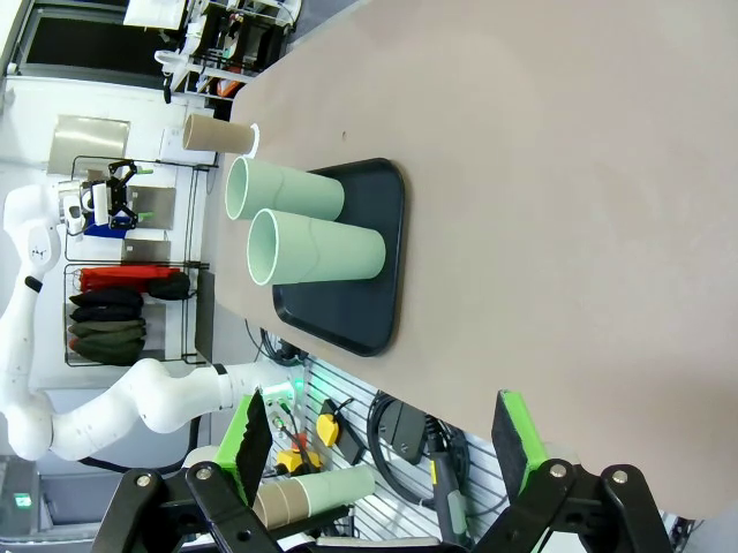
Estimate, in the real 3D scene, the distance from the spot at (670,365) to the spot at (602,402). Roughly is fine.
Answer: approx 7 centimetres
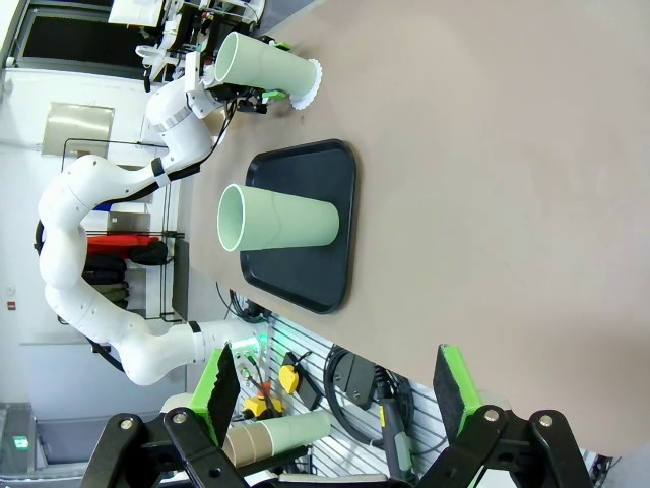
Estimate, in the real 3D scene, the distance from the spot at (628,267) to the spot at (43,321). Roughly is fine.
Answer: approx 464 centimetres
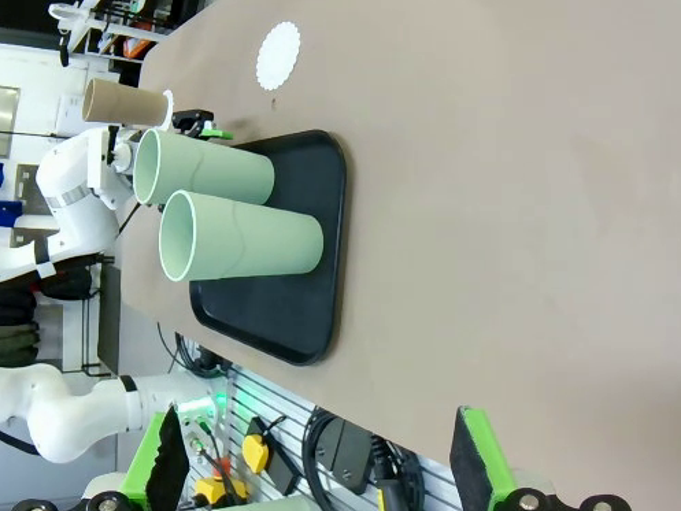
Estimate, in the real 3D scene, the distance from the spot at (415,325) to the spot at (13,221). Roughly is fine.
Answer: approx 402 centimetres
